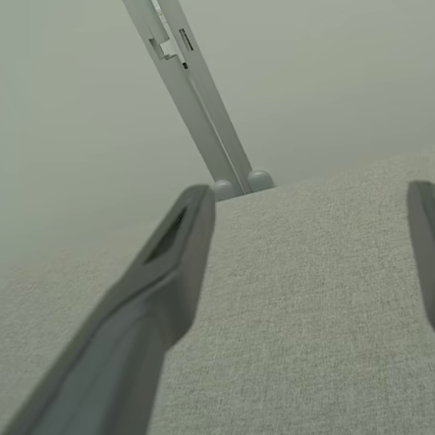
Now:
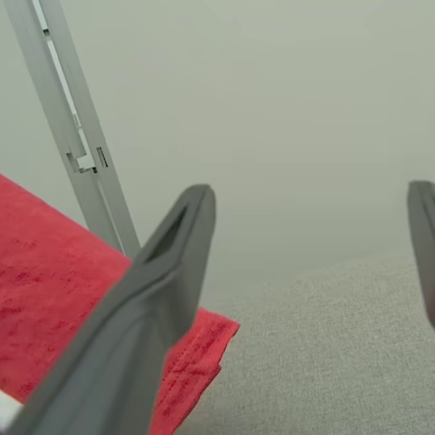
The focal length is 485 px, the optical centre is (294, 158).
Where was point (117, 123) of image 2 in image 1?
[196, 1]
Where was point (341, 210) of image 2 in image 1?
out of view
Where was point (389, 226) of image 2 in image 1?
out of view
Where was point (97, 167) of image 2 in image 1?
[182, 53]
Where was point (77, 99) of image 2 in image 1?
out of view
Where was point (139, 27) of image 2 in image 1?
out of view
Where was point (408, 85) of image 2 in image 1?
out of view
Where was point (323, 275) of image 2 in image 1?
out of view
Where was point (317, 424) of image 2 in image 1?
out of view
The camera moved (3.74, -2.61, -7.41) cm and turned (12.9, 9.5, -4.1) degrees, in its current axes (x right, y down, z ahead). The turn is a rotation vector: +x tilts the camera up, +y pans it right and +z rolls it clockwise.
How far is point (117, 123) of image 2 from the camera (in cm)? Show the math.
Same point in image 1: (196, 1)
Lens distortion: small
With the camera's turn undone = (196, 1) rotated by (-12.9, -9.5, 4.1) degrees = (123, 102)
Disparity in y = 102 − 123 = -21 px
Pixels from centre = 102 − 158 = -56 px
Depth = (focal length × move down − pixels from centre × move ahead) ÷ disparity = (485 × (-2.61) − (-56) × (-7.41)) ÷ (-21) = (-1265.85 − 414.96) ÷ (-21) = -1680.81 ÷ (-21) = 80.0 cm
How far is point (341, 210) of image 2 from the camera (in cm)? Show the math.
Same point in image 1: out of view, so can't triangulate
Estimated depth ≈ 86.4 cm
